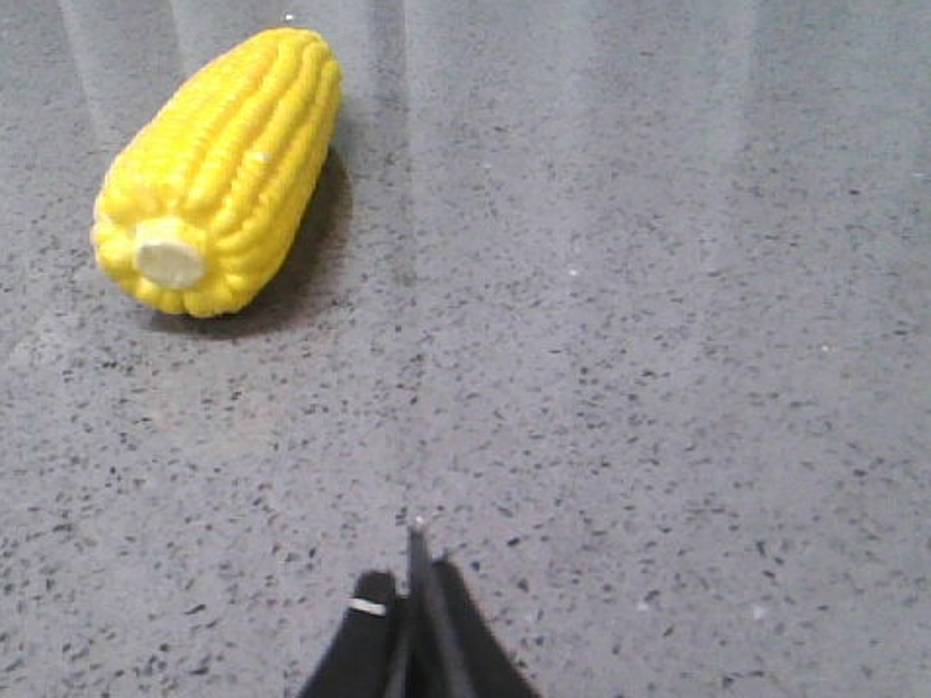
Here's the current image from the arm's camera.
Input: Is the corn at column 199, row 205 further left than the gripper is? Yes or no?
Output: Yes.
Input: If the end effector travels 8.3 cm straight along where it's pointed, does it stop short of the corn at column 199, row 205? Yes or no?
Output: Yes.
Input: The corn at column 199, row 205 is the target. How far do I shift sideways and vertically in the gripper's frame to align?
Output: 5.2 cm left, 2.8 cm up.
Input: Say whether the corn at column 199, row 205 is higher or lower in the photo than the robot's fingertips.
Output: Higher.
